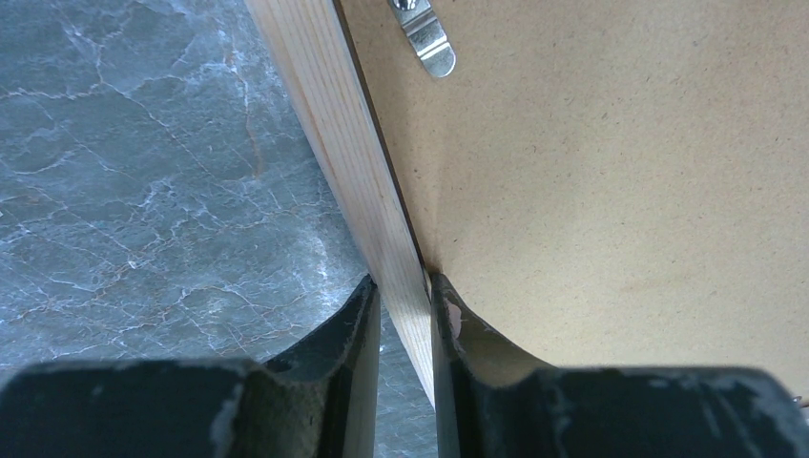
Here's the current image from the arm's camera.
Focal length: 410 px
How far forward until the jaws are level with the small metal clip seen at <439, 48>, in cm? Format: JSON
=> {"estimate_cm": 2.2}
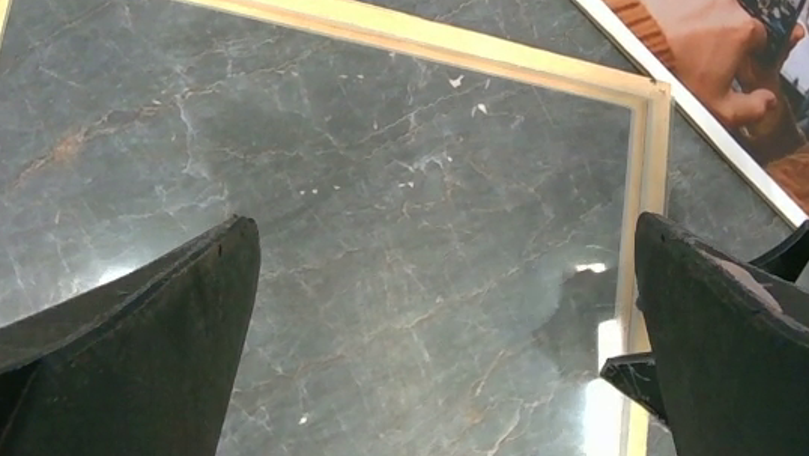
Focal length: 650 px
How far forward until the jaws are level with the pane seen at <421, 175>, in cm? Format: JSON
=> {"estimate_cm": 17.1}
